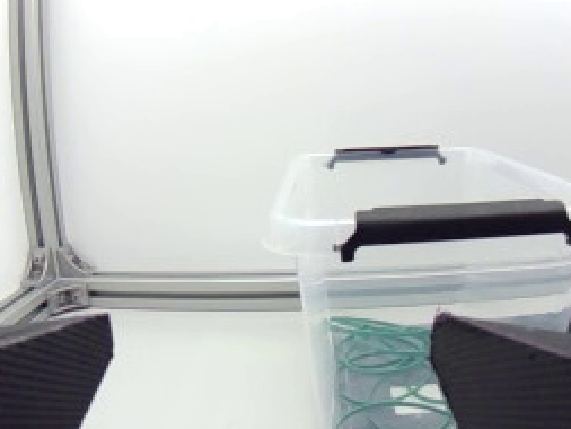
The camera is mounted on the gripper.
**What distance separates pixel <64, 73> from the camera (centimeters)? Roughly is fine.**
62 cm

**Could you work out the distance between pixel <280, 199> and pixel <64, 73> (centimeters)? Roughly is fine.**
47 cm

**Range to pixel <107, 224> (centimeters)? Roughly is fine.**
66 cm

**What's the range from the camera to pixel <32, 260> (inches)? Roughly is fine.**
24 in

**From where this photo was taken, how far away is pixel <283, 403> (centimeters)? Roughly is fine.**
41 cm

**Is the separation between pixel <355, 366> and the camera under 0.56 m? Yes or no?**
Yes

